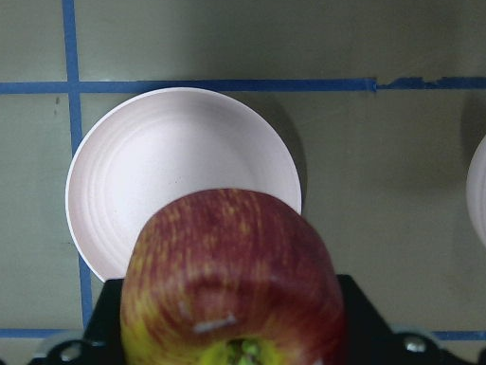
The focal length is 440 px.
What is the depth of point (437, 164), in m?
0.39
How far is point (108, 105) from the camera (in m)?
0.39
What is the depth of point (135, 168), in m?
0.39
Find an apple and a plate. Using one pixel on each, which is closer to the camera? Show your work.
Apple: pixel (230, 284), depth ≈ 11.5 cm
Plate: pixel (169, 144), depth ≈ 38.7 cm
Comparison: 11.5 < 38.7
Closer: apple
